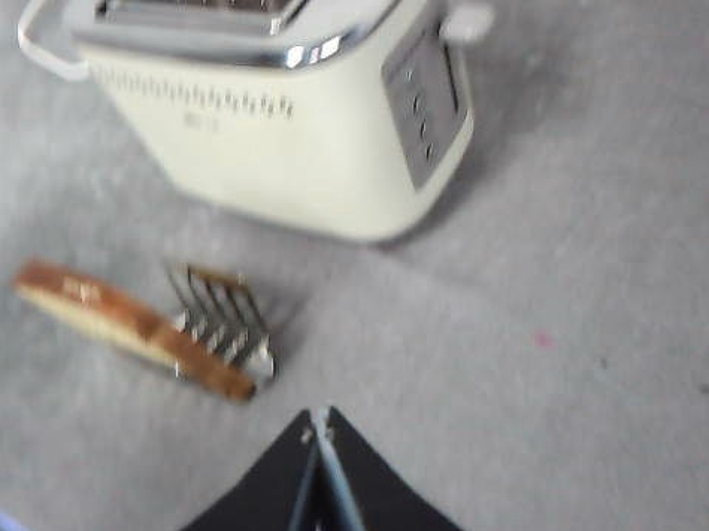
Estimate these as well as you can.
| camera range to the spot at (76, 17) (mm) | 442 |
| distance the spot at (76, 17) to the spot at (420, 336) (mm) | 307 |
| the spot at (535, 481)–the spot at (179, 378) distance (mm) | 249 |
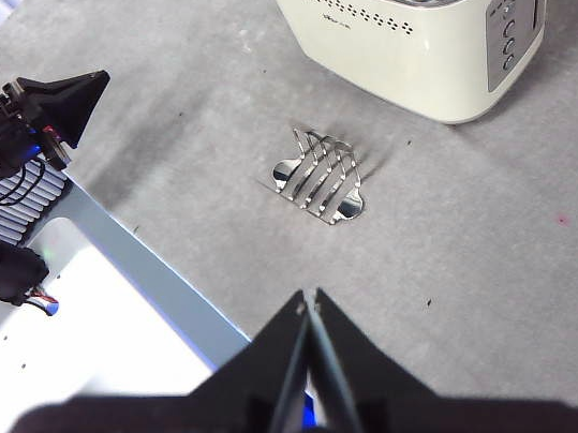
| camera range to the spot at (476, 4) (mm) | 326 |
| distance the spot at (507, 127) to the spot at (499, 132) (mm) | 9 |
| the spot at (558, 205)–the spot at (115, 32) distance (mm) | 644 |
